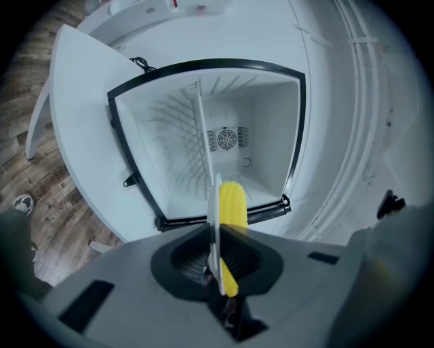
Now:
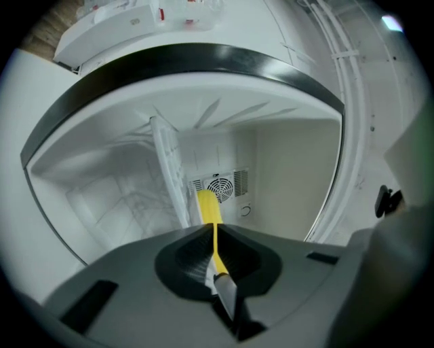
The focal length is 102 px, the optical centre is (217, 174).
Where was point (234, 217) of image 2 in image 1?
[237, 165]
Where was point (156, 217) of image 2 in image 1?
[179, 159]
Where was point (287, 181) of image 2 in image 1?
[273, 130]
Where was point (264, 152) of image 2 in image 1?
[259, 113]
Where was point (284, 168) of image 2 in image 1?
[271, 121]
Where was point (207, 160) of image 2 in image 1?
[218, 116]
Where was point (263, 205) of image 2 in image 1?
[260, 156]
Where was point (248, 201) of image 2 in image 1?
[249, 153]
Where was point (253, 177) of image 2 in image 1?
[252, 133]
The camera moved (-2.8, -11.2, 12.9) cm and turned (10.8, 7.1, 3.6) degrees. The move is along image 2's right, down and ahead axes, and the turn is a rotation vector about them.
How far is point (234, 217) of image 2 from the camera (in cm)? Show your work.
Match in image 1: (237, 165)
Lens distortion: small
Without the rotation = (237, 165) rotated by (-10.8, -7.1, -3.6) degrees = (224, 183)
Shift in y = 183 - 217 = -34 px
Pixels from centre = 183 - 174 = 9 px
Depth = (focal length × move down - pixels from centre × move ahead) / shift = (102 × (-11.2) - 9 × 12.9) / (-34) = (-1142.4 - 116.1) / (-34) = -1258.5 / (-34) = 37.0 cm
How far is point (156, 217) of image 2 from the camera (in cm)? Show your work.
Match in image 1: (179, 159)
Lens distortion: too large to triangulate
Depth by eye ≈ 28.0 cm
